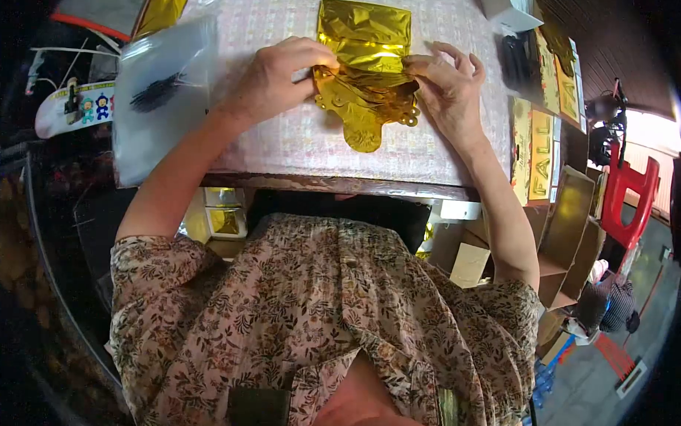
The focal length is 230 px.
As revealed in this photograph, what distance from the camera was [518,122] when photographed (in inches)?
11.03

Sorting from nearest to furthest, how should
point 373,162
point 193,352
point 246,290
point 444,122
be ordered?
point 193,352
point 246,290
point 444,122
point 373,162

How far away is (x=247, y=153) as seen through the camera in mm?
284

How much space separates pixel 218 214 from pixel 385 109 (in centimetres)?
95.2

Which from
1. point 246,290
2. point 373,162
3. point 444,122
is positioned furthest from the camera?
point 373,162

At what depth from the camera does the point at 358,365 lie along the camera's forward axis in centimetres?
18.3

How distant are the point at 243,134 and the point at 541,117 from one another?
0.52 meters

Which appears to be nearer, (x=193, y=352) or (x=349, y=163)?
(x=193, y=352)

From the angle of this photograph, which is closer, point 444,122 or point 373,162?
point 444,122

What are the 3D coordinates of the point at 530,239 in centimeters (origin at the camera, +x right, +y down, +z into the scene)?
(28.1, 4.1, 24.8)

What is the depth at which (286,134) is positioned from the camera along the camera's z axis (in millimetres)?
284

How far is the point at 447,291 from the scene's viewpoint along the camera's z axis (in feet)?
1.02

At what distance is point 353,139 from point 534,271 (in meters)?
0.33

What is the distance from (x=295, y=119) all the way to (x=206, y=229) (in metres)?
0.88

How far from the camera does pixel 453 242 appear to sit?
3.260 ft

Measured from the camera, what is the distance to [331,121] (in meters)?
0.28

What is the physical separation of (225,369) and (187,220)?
2.666 feet

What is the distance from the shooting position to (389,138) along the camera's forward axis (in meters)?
0.29

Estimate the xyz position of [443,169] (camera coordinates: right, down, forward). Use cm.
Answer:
(15.2, -6.4, 30.8)

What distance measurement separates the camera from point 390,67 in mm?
267

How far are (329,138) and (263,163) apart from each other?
0.311 ft

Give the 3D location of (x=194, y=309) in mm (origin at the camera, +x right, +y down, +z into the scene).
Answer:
(-170, 113, 208)

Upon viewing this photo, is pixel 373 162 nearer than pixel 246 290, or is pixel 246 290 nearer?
pixel 246 290
